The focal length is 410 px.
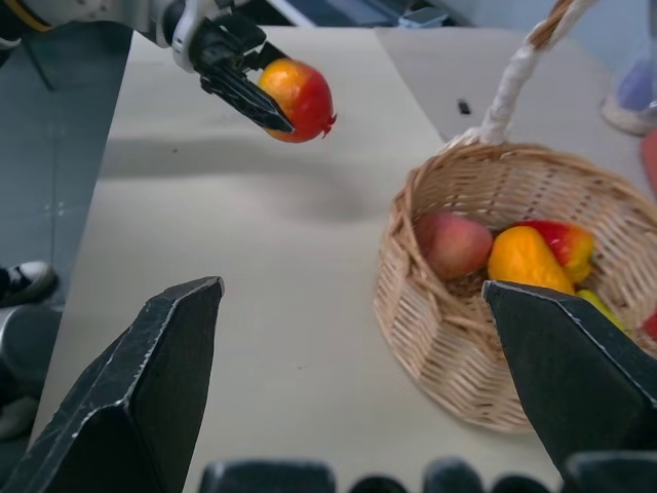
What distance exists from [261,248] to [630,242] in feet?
0.95

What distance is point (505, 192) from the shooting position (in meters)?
0.35

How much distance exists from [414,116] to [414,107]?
2.5 centimetres

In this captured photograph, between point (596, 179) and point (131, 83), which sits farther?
point (131, 83)

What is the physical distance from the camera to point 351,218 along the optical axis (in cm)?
39.2

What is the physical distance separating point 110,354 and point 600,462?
0.07m

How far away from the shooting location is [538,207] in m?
0.35

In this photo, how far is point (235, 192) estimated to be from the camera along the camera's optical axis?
39.9 cm

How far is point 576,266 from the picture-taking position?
32.0 centimetres

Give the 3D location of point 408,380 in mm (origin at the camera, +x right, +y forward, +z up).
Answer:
(60, 291, -97)

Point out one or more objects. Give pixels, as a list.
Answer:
- basket (490,331)

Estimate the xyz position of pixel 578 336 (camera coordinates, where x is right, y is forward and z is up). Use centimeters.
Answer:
(4.5, 7.0, -1.6)

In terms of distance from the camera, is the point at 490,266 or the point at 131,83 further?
the point at 131,83

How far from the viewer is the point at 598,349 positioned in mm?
66

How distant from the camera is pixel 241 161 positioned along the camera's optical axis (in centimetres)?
43.0

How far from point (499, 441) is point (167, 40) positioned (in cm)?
39.5

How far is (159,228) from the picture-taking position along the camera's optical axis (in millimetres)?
363

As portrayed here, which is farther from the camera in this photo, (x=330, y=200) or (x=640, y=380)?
(x=330, y=200)
